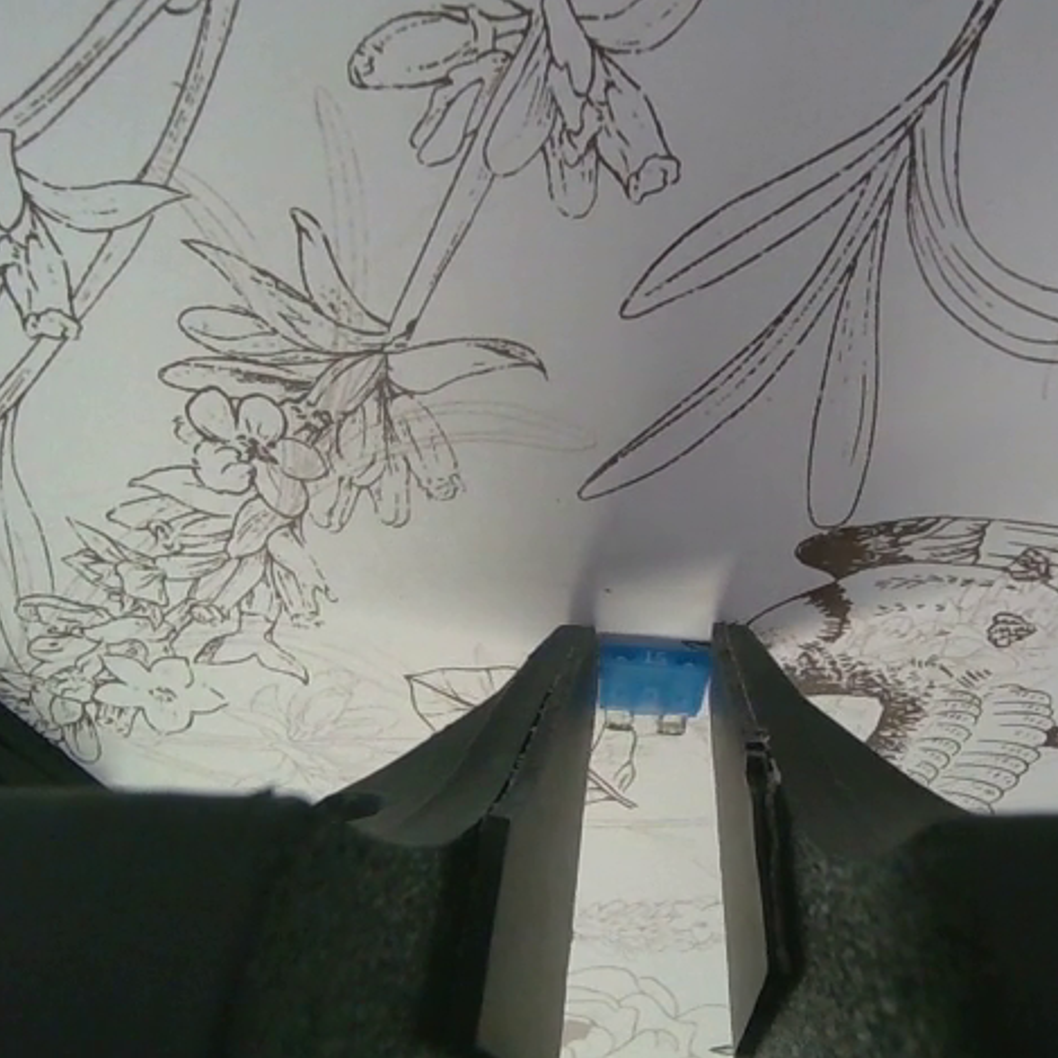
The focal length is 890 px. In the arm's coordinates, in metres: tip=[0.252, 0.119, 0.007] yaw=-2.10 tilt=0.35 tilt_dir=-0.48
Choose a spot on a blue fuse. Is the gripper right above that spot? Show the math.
Blue fuse: at (650, 675)
Where the gripper would land: (627, 643)
Error right in the picture ~ 0.004 m
Error up in the picture ~ -0.006 m
Picture right, in the arm's axes = (cos(yaw), sin(yaw)) = (cos(-2.10), sin(-2.10)) = (-0.505, -0.863)
Picture up, in the arm's axes = (-sin(yaw), cos(yaw)) = (0.863, -0.505)
Move = error right * picture right + error up * picture up = 0.004 * (-0.505, -0.863) + (-0.006) * (0.863, -0.505) = (-0.007, 0.000) m
Goal = tip + move = (0.252, 0.119) + (-0.007, 0.000) = (0.245, 0.119) m
Distance to move = sqrt((-0.007)**2 + 0.000**2) = 0.007 m
Lined up (within 0.02 m)? 0.007 < 0.02, so yes
